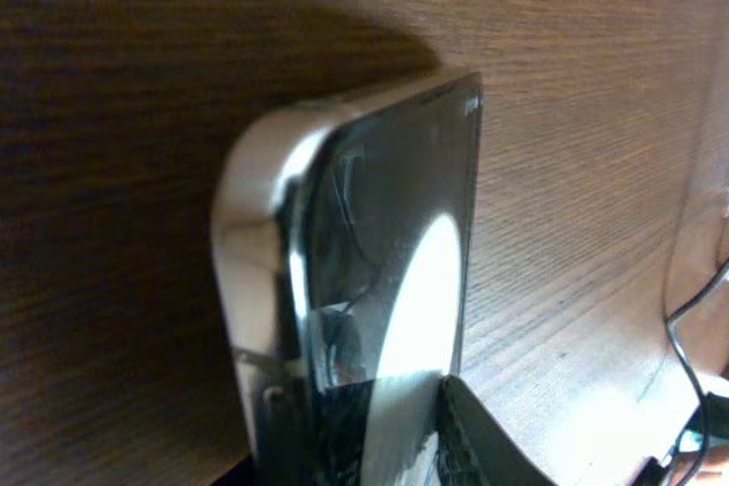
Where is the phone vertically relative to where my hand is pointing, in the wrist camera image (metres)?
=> 0.050 meters up
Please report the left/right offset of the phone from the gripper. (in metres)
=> 0.007 meters to the left
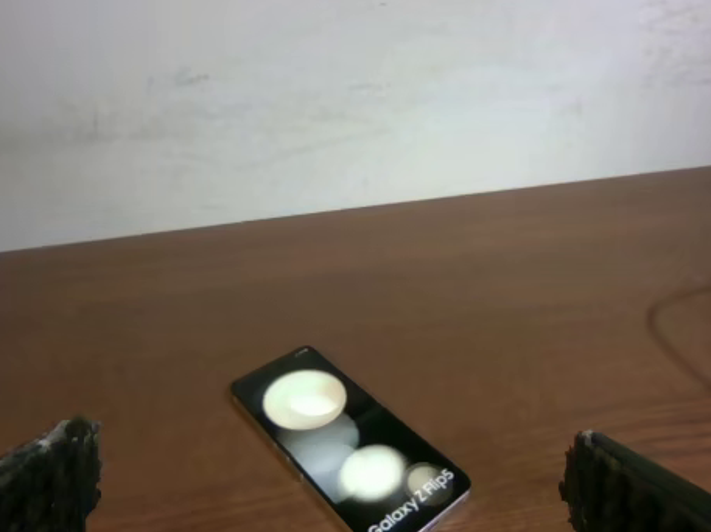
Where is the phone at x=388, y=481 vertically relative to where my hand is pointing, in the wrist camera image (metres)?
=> 0.157 meters down
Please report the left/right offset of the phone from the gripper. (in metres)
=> 0.027 meters to the right
